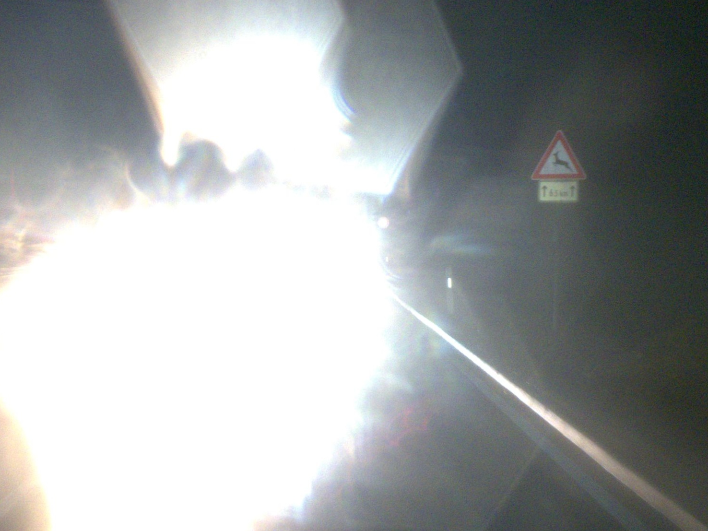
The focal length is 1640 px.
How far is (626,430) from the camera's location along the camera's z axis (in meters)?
12.8

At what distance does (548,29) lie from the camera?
24.3 m

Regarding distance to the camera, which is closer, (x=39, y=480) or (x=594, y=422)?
(x=39, y=480)

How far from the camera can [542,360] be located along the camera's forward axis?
20.9 m

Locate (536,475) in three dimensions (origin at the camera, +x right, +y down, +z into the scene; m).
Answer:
(2.72, 3.10, 24.41)

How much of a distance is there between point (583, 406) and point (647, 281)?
10076mm

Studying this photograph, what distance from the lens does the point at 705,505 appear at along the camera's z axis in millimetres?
9299

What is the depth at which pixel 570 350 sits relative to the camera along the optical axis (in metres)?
22.4

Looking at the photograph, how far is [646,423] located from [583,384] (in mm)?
2275

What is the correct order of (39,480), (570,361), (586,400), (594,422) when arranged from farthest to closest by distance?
(570,361), (586,400), (594,422), (39,480)

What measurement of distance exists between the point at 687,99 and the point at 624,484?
48.3 ft

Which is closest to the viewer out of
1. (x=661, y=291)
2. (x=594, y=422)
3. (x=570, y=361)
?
(x=594, y=422)

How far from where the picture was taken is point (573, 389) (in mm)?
17013

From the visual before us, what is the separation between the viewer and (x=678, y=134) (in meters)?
26.5

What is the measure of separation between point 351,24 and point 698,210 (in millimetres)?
18950

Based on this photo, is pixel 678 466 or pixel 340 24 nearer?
pixel 678 466

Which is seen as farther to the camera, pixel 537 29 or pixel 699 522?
pixel 537 29

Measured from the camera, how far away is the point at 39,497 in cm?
980

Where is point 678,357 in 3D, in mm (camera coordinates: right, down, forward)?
(3311, 931, 16782)

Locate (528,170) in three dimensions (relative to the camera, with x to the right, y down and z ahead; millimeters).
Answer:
(2594, -1401, 24411)

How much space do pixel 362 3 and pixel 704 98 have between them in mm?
21528

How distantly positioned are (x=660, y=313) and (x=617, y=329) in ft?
2.47

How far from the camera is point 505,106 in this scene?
24.3 m
